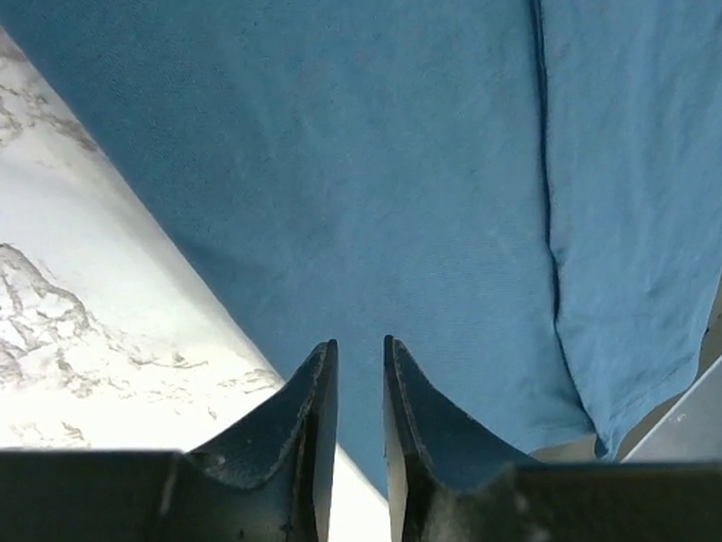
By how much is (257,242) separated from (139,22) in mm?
67

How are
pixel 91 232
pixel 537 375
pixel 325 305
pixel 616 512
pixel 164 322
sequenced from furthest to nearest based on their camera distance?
pixel 537 375, pixel 325 305, pixel 164 322, pixel 91 232, pixel 616 512

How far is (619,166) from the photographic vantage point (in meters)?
0.219

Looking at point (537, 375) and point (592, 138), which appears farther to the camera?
point (537, 375)

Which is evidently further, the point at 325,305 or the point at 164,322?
the point at 325,305

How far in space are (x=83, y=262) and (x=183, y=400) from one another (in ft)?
0.210

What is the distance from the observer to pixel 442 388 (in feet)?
0.825

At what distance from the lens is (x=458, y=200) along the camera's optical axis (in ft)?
0.636

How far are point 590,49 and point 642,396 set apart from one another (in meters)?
0.212

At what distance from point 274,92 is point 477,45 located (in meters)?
0.061

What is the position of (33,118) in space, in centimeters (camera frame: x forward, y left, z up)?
(12.6, 7.3, 3.4)

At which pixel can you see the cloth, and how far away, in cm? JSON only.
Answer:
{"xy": [398, 150], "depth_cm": 17.0}

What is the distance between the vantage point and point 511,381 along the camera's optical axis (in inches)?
10.49

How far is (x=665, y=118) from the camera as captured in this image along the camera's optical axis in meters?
0.222

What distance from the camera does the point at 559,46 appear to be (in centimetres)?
17.5

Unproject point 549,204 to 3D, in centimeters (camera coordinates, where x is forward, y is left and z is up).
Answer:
(21.4, -7.1, 2.5)

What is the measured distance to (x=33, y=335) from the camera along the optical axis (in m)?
0.154

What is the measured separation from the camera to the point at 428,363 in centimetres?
23.6
